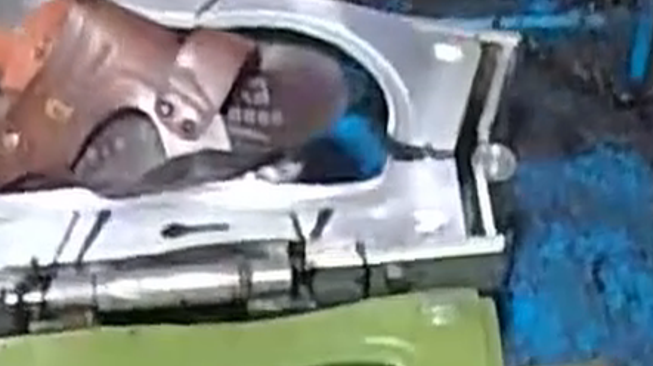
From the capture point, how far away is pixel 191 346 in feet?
2.295

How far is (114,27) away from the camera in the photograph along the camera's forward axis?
751 millimetres

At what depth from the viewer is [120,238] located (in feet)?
2.413

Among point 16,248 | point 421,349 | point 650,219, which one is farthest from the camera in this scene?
point 650,219

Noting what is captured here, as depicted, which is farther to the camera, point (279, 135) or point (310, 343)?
point (279, 135)

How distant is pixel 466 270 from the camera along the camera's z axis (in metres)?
0.711

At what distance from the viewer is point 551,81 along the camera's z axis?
1037 mm

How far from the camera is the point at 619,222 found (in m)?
0.939

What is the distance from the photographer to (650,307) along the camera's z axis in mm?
894

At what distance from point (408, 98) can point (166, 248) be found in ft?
0.682

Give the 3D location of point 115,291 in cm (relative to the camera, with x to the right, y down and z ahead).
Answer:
(-12.4, 6.4, 71.0)

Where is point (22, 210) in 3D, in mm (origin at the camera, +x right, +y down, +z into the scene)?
(-191, 17, 757)

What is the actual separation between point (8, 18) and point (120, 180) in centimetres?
15.7

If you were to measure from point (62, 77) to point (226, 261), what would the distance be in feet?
0.567

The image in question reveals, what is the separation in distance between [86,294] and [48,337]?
3.2 centimetres

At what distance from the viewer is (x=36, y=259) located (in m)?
0.733

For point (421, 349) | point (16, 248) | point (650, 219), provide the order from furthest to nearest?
point (650, 219), point (16, 248), point (421, 349)

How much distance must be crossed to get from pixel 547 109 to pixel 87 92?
443 millimetres

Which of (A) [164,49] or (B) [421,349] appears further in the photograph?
(A) [164,49]

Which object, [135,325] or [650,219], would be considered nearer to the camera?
[135,325]

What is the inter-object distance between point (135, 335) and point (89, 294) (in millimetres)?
38

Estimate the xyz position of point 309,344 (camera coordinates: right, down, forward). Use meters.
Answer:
(-0.010, 0.094, 0.689)

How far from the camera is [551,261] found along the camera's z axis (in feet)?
3.074
